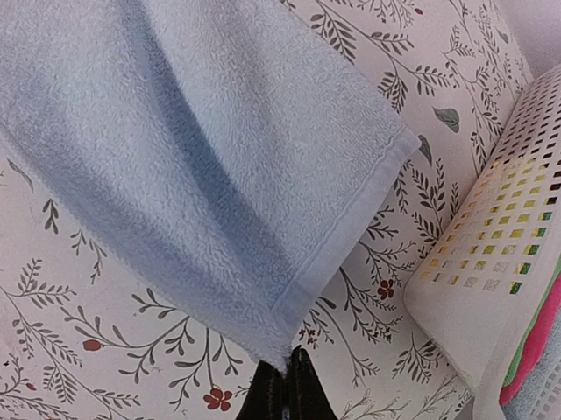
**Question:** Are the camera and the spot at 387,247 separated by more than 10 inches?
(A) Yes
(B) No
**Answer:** B

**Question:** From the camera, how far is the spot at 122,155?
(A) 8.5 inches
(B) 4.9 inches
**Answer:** B

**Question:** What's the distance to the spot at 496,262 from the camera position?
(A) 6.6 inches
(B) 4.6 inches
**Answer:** B

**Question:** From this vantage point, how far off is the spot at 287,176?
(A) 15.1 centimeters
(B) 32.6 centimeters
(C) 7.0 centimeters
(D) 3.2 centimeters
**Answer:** A

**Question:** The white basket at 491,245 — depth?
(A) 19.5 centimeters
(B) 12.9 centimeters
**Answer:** B

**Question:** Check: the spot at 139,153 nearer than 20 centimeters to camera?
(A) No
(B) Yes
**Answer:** B

